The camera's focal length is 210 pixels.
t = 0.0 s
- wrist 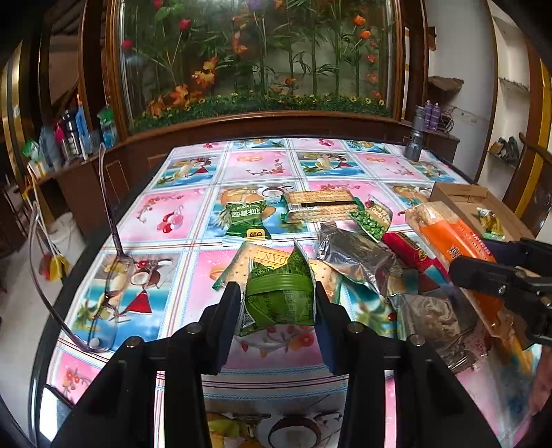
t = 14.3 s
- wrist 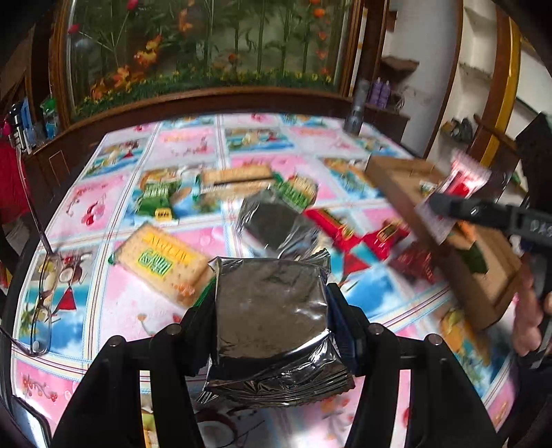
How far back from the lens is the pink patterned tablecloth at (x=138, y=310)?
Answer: 138 mm.
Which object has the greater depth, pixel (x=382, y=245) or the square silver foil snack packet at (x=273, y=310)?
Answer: Pixel (x=382, y=245).
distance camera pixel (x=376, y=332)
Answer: 73 mm.
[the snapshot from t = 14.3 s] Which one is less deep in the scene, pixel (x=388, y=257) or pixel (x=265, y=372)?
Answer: Pixel (x=265, y=372).
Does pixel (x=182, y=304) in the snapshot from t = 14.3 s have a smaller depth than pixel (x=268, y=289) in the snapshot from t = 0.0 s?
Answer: No.
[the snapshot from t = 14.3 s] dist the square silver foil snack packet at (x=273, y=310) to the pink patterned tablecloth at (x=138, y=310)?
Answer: 121 mm.
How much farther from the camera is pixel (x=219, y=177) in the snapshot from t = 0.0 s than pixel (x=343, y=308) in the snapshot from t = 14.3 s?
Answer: 271 mm.
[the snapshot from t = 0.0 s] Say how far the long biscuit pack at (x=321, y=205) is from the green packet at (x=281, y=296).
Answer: 173 mm.
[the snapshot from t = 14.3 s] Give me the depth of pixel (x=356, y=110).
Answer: 442 mm.
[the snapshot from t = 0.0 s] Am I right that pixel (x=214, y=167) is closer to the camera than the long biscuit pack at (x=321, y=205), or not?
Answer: No.
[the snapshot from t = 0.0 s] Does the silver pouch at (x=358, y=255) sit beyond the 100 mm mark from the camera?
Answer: Yes.
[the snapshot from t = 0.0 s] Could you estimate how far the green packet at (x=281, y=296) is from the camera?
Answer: 98 mm.
